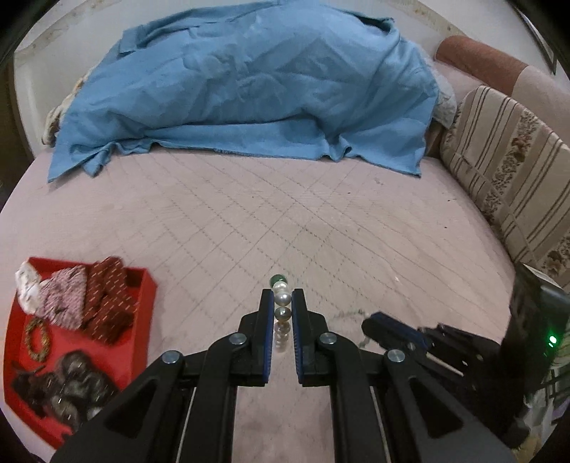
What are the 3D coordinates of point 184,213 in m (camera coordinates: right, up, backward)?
(-0.137, 0.035, -0.281)

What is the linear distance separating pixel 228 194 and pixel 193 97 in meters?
0.230

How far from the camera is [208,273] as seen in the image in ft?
0.766

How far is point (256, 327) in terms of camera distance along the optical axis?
87mm

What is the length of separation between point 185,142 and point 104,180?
0.604ft

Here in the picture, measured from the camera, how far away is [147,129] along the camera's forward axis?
363mm

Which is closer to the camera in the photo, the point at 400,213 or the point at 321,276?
the point at 321,276

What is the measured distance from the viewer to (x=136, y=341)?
0.470 feet

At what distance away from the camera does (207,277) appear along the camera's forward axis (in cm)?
23.0

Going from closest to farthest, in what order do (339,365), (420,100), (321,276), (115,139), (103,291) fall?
(339,365)
(103,291)
(321,276)
(115,139)
(420,100)

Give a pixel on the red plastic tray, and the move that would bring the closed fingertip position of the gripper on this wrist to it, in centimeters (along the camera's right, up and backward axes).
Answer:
[143, 321], offset (-13.3, -4.3, -3.5)

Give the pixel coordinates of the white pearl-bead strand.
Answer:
[282,299]

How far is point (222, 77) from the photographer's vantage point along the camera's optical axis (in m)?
0.322

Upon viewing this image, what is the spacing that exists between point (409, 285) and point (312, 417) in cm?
20.5

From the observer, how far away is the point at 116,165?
0.334 m

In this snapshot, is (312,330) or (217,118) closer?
(312,330)

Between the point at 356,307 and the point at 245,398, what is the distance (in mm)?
154

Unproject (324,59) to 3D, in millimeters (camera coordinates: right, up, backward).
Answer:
(81, 353, -318)

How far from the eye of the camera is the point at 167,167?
0.343m
